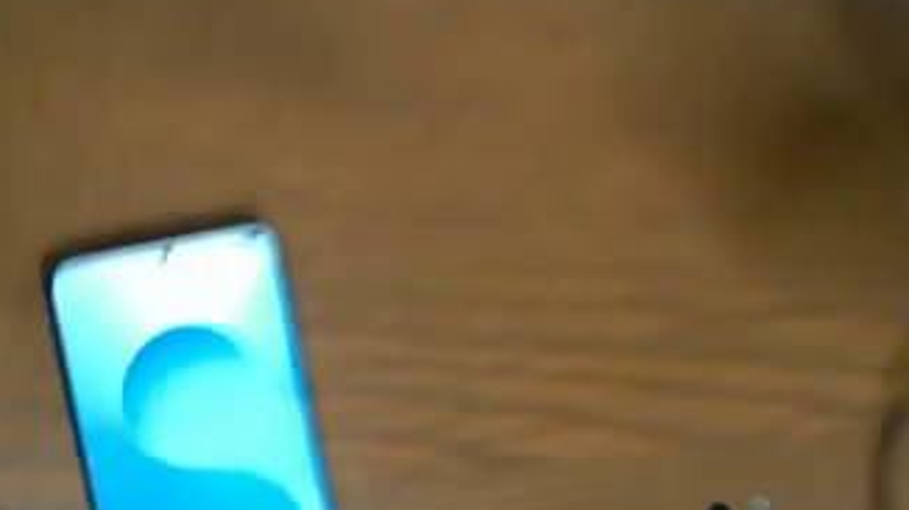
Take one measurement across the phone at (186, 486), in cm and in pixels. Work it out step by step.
True size ~ 7.4 cm
Opposite edges: (92, 506), (322, 459)
Apparent size = sqrt((322 - 92)**2 + (506 - 459)**2) = 235 px
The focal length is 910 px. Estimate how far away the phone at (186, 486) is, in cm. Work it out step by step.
Depth = focal length * true size / apparent size = 910 * 7.4 / 235 = 28.7 cm
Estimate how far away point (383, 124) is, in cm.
32.9
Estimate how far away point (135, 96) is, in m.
0.30
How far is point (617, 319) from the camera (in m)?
0.36
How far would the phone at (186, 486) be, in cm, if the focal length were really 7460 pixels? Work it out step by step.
Depth = focal length * true size / apparent size = 7460 * 7.4 / 235 = 234.9 cm
